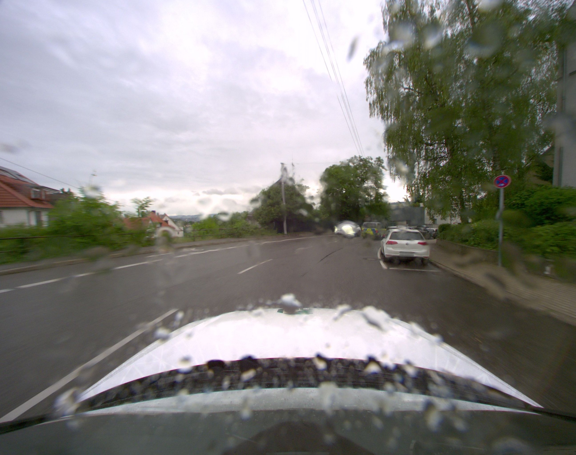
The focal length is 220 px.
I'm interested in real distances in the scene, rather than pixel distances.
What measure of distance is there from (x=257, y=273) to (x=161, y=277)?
2.71 m

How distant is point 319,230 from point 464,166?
2273 cm

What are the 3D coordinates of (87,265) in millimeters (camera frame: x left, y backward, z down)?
(7142, -7534, 1347)

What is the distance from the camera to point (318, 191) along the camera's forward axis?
4685 centimetres

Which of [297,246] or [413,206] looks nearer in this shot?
[297,246]

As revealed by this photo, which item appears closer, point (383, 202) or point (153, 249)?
point (153, 249)

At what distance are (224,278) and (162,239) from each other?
10241 mm

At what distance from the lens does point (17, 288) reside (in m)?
5.00

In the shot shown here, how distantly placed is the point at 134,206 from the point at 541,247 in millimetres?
17551

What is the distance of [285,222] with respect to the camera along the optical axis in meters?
26.3

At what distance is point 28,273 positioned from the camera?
20.7 feet

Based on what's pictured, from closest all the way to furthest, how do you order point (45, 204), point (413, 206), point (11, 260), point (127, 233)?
point (11, 260) → point (127, 233) → point (45, 204) → point (413, 206)

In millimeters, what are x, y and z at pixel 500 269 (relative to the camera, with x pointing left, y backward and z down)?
(-6538, -6761, 1337)

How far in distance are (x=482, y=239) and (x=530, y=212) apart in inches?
83.3

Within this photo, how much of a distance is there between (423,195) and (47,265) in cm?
2124

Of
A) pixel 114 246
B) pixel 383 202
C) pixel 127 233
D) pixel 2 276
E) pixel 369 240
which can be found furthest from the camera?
pixel 383 202

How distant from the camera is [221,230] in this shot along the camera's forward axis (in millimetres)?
20222

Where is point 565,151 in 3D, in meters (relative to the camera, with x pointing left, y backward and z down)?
(-14.09, -11.12, -3.82)

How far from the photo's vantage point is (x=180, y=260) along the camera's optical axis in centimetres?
886

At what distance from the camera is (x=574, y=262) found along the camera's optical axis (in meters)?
5.01

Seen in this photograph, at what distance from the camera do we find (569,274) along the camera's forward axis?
511 centimetres

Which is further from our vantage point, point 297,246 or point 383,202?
point 383,202

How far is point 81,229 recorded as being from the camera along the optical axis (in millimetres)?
9898
